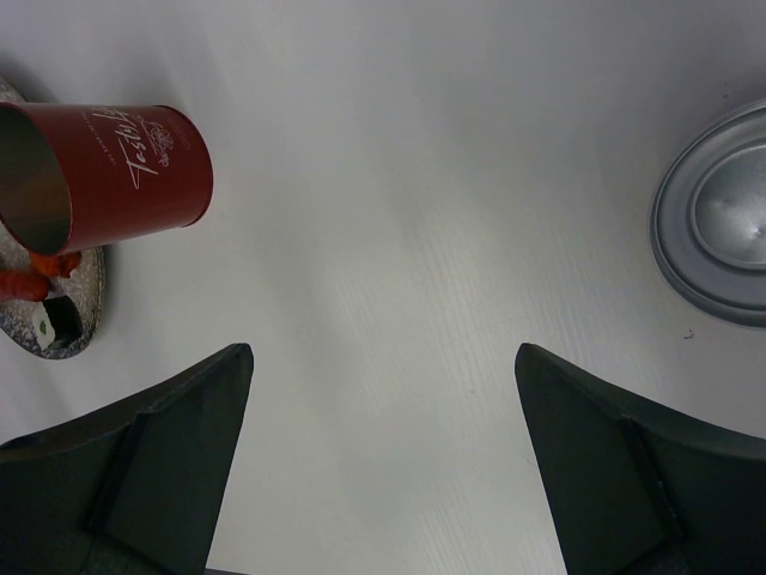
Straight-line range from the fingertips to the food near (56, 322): 406mm.
